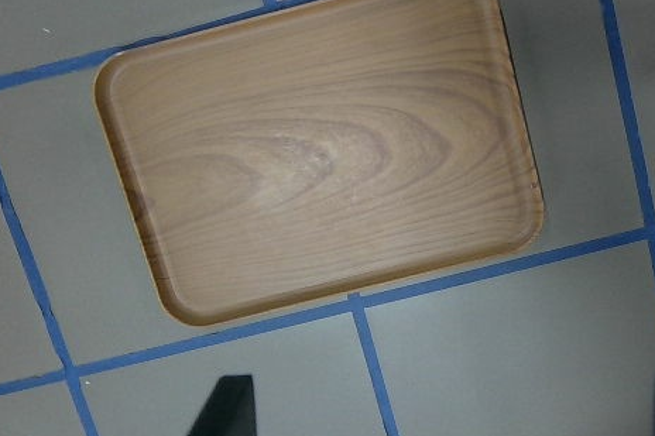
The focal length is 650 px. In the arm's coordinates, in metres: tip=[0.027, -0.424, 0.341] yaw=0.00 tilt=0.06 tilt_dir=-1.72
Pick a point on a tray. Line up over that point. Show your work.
Tray: pixel (331, 146)
Spot straight below the gripper: (419, 155)
Gap right in the picture ~ -0.067 m
Gap up in the picture ~ 0.008 m
Picture right, in the arm's axes = (cos(yaw), sin(yaw)) = (cos(0.00), sin(0.00)) = (1.000, 0.000)
Picture up, in the arm's axes = (-sin(yaw), cos(yaw)) = (0.000, 1.000)
Move = gap right * picture right + gap up * picture up = -0.067 * (1.000, 0.000) + 0.008 * (0.000, 1.000) = (-0.067, 0.008) m
New position = tip + move = (0.027, -0.424) + (-0.067, 0.008) = (-0.040, -0.416) m
Length of the move = sqrt((-0.067)**2 + 0.008**2) = 0.067 m
Lined up already (within 0.02 m)? 0.067 >= 0.02, so no
